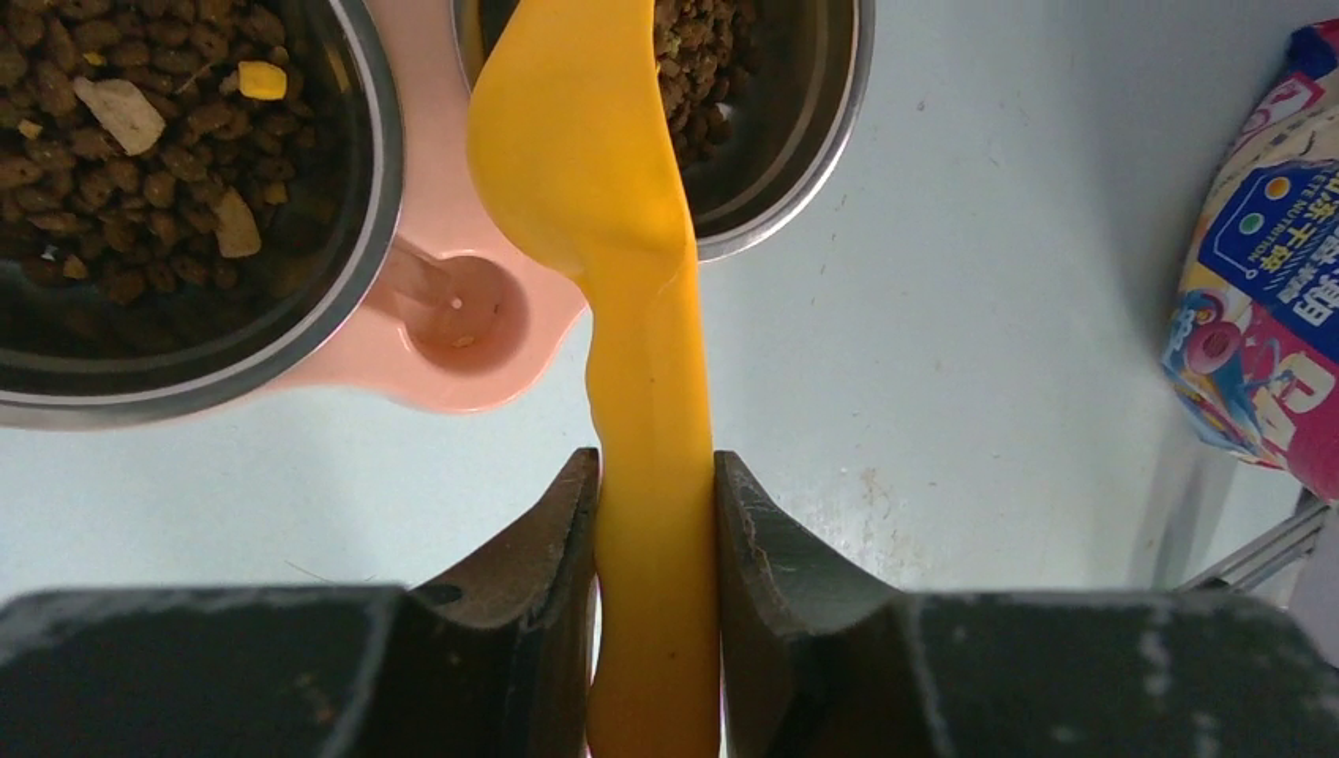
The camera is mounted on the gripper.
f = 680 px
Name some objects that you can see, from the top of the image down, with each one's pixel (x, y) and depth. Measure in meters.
brown pet kibble: [63, 52]; 0.142 m
brown pet kibble: [56, 93]; 0.144 m
metal bowl: [793, 120]; 0.233 m
brown pet kibble: [92, 144]; 0.152 m
brown pet kibble: [160, 185]; 0.162 m
brown pet kibble: [59, 223]; 0.158 m
brown pet kibble: [187, 267]; 0.181 m
brown pet kibble: [43, 272]; 0.170 m
brown pet kibble: [226, 275]; 0.185 m
brown pet kibble: [161, 277]; 0.179 m
brown pet kibble: [125, 288]; 0.175 m
colorful plastic bag: [1251, 352]; 0.335 m
metal bowl: [73, 357]; 0.163 m

